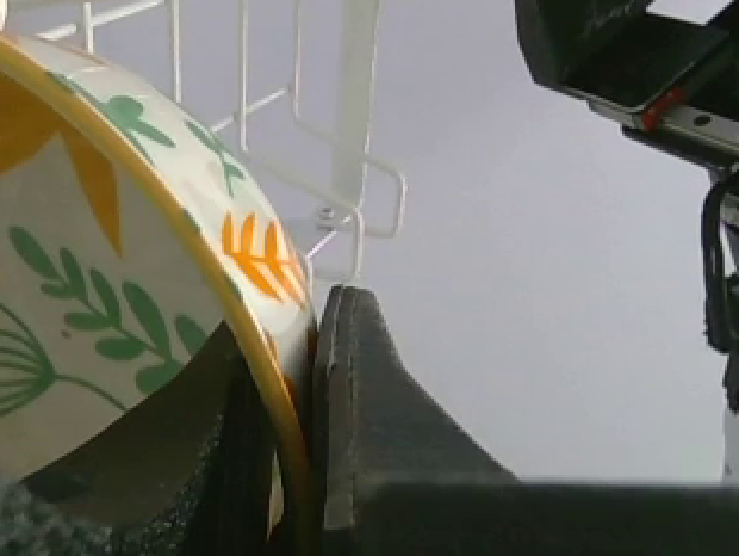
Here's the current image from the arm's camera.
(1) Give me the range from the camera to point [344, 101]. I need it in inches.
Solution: 14.0 in
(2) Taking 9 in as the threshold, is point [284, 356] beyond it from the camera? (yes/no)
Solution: no
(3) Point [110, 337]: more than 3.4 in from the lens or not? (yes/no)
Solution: yes
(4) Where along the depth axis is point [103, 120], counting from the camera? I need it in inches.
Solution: 4.1 in
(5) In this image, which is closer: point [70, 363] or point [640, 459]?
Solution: point [70, 363]
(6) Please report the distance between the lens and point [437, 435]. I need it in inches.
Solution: 3.5 in
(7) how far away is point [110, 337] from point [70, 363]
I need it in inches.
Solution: 0.4 in
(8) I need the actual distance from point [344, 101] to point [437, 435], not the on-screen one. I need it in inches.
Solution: 11.0 in
